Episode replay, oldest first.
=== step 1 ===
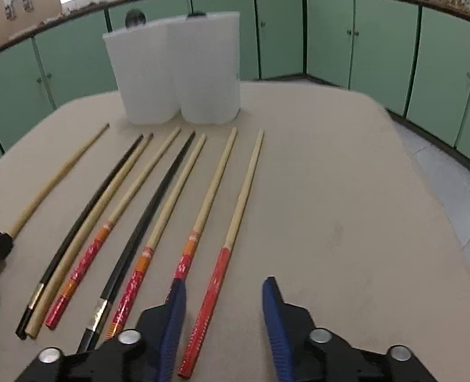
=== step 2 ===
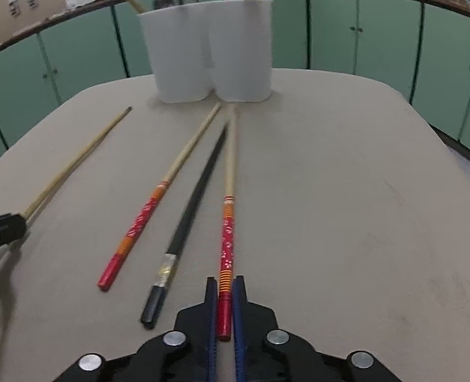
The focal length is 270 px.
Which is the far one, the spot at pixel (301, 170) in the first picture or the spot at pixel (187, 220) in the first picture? spot at pixel (301, 170) in the first picture
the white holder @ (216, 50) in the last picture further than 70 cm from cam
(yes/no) no
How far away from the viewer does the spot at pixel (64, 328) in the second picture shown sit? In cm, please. 11
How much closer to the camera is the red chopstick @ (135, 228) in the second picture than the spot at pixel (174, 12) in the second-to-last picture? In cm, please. 116
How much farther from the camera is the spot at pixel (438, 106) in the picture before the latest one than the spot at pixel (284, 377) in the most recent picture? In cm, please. 106
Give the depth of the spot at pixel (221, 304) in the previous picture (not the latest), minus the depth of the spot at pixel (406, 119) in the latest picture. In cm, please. -13
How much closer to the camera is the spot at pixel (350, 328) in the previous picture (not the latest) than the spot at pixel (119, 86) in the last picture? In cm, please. 32
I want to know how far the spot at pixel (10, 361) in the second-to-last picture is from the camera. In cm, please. 10
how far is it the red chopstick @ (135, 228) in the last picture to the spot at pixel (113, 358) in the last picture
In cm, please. 8
